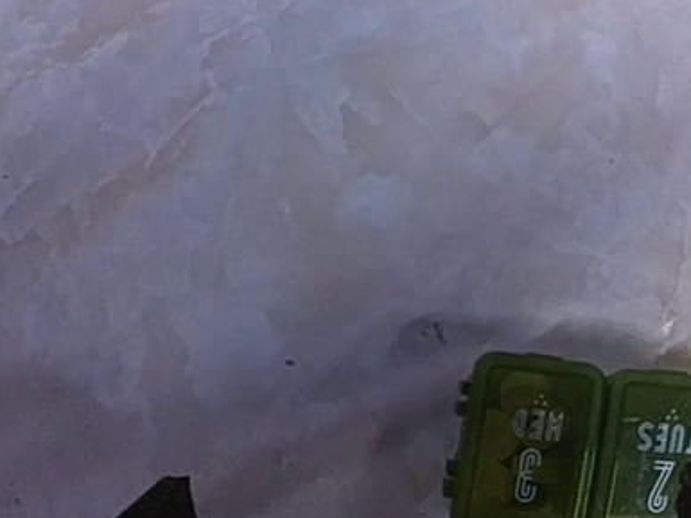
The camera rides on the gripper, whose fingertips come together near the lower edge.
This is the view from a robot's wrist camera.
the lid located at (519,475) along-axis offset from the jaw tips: 2.0 cm
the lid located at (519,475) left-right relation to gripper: Right
